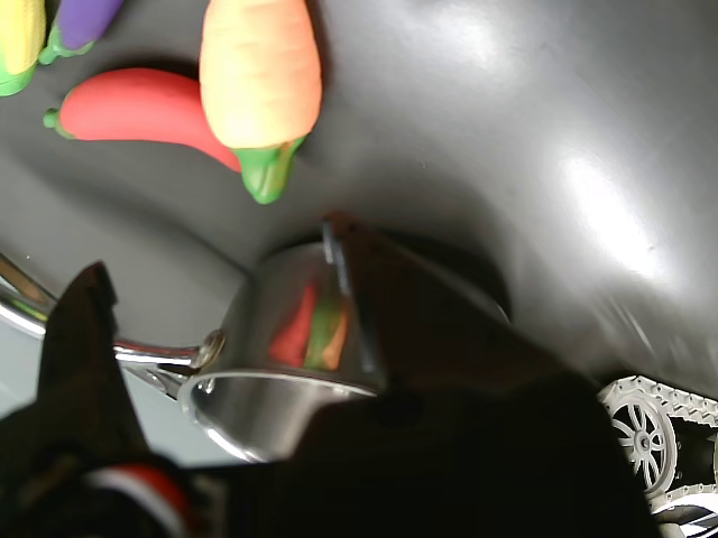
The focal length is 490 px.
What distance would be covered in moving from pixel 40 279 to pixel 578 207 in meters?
0.50

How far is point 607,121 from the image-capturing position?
0.18 m

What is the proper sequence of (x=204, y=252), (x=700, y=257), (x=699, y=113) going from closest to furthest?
1. (x=699, y=113)
2. (x=700, y=257)
3. (x=204, y=252)

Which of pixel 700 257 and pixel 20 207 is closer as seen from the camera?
pixel 700 257

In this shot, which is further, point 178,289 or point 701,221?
point 178,289

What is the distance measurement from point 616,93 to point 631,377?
23.7 cm

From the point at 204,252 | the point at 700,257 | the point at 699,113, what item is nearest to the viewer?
the point at 699,113

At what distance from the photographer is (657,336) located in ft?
0.91

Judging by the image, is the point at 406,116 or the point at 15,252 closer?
the point at 406,116

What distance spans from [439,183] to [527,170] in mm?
46

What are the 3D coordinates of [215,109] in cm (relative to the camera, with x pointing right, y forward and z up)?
(-5.4, 18.3, 6.6)

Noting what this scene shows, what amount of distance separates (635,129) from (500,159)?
2.77 inches

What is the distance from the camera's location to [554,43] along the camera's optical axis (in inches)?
6.45

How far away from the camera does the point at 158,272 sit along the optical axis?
35.8 centimetres

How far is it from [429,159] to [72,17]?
192 millimetres

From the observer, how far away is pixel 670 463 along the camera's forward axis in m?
0.28

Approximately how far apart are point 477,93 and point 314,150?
8.8 centimetres

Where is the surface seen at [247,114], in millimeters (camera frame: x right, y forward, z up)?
(-39, 180, 62)

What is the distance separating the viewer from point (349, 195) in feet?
0.84

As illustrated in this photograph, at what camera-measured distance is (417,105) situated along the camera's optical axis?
0.21 meters

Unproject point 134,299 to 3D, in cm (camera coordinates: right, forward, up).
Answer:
(-19.2, 40.2, -2.5)

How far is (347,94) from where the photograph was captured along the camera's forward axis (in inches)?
8.29

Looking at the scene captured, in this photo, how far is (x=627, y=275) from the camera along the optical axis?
246 millimetres
